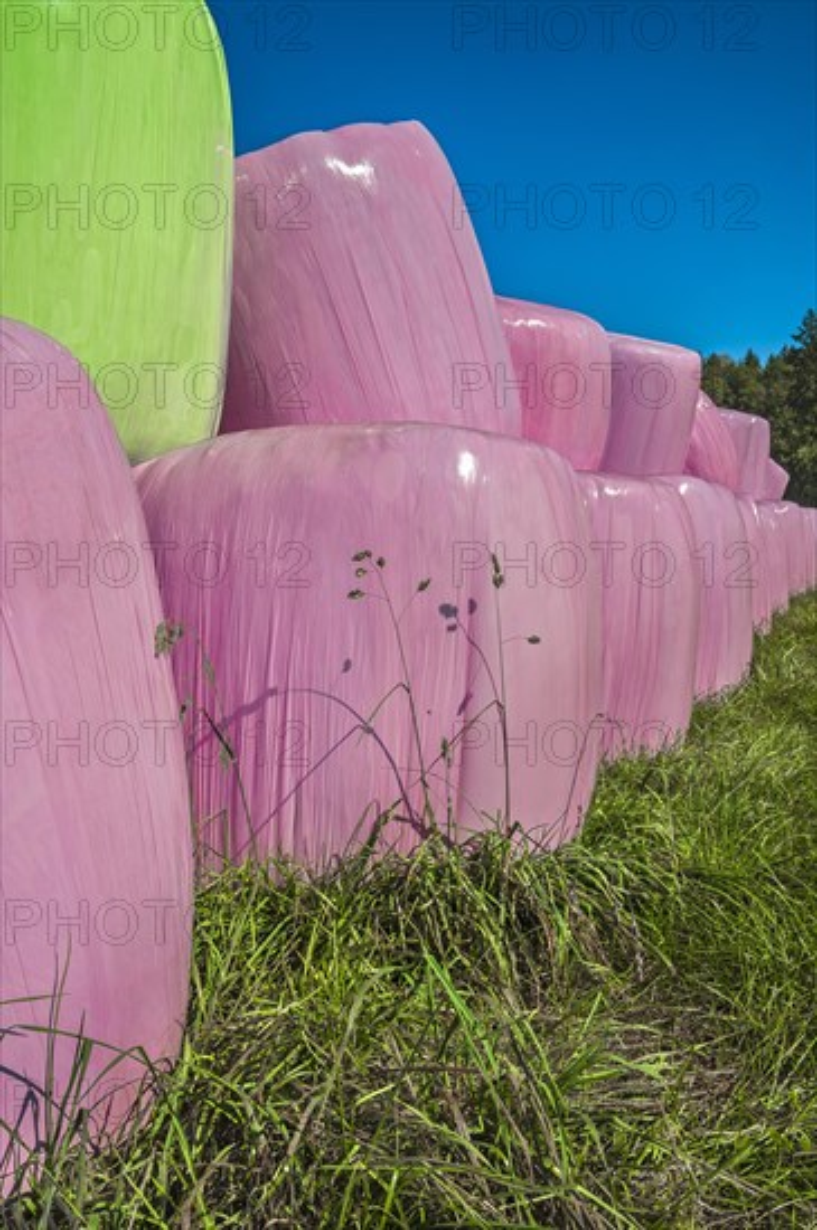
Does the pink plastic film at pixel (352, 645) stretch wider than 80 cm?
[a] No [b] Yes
b

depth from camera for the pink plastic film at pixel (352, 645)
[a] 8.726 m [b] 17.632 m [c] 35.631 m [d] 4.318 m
d

